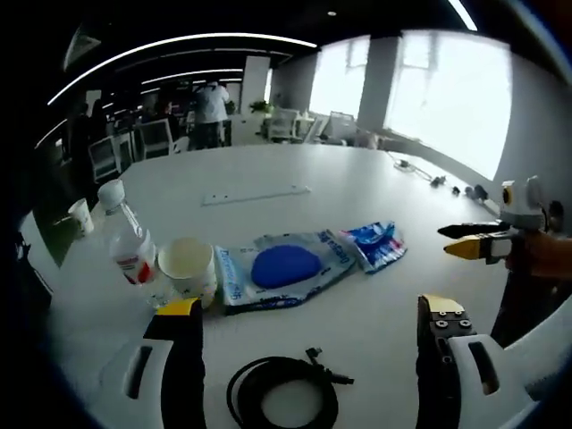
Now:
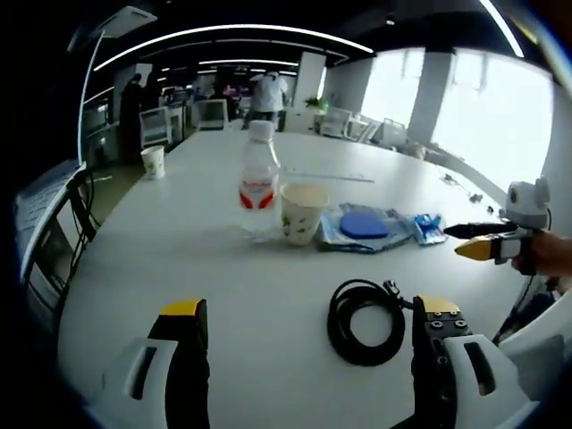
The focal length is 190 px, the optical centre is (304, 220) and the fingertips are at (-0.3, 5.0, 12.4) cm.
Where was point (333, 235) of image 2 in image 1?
[241, 291]
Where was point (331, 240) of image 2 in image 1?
[235, 301]
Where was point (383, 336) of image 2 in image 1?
[310, 414]
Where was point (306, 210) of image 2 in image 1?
[185, 281]
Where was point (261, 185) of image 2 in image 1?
[129, 261]
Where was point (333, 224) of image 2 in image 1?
[244, 272]
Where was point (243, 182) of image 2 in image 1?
[115, 260]
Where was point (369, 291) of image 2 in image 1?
[285, 366]
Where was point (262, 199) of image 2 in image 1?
[138, 274]
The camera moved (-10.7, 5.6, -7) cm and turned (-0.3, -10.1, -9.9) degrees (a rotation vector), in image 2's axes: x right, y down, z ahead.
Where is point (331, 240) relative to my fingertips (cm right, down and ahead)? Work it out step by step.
Same point in image 1: (235, 301)
Lens distortion: too large to triangulate
Depth by eye: about 30.1 cm
Right of the camera = (x - centre x) * depth / focal length = (331 - 304) * 30.1 / 190 = 4.3 cm
Down from the camera = (y - centre y) * depth / focal length = (240 - 220) * 30.1 / 190 = 3.2 cm
From the fingertips = (right, down, depth) - fingertips = (4.3, 3.2, 30.1) - (-0.3, 5.0, 12.4) = (4.6, -1.8, 17.7) cm
Is that point where the fingertips would close? no
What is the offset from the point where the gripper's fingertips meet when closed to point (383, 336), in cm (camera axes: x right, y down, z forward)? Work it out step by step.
Same point in image 1: (310, 414)
Lens distortion: too large to triangulate
Depth by eye: about 19.0 cm
Right of the camera: about 9.9 cm
Down from the camera: about 14.5 cm
From the fingertips = (right, down, depth) - fingertips = (9.9, 14.5, 19.0) - (-0.3, 5.0, 12.4) = (10.2, 9.5, 6.6) cm
Is that point where the fingertips would close? no
